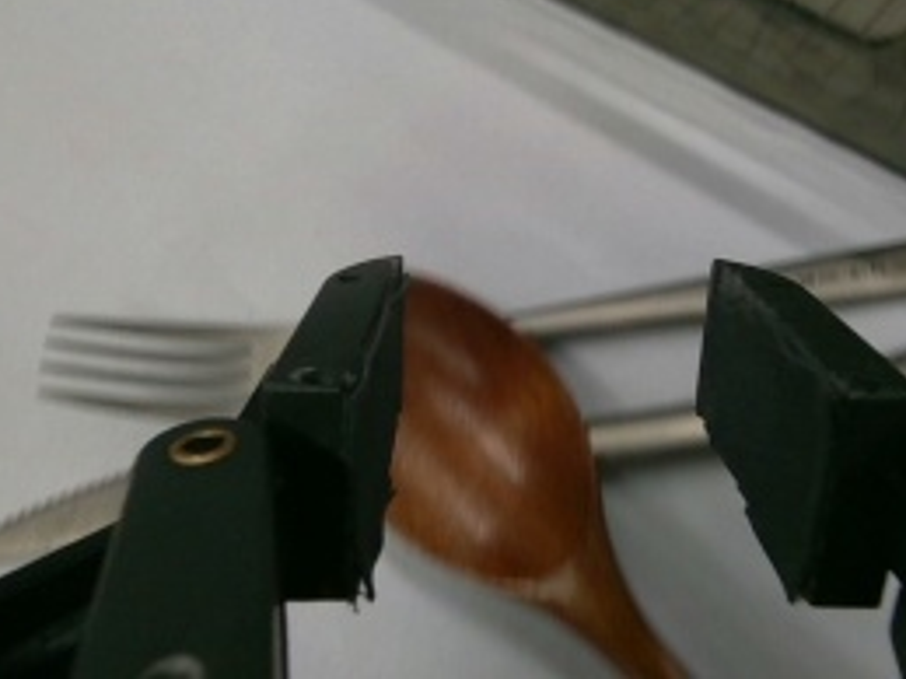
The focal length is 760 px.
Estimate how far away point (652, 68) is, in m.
0.200
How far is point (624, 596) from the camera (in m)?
0.135
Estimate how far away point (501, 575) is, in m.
0.131
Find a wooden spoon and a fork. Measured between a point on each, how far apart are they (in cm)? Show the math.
Wooden spoon: at (498, 505), depth ≈ 13.2 cm
Fork: at (152, 365), depth ≈ 17.4 cm
Difference in the image plane ≈ 8.0 cm
Depth difference = 17.4 - 13.2 = 4.2 cm
Total distance = √(difference in the image plane² + depth difference²) = √(8.0² + 4.2²) = 9.0 cm
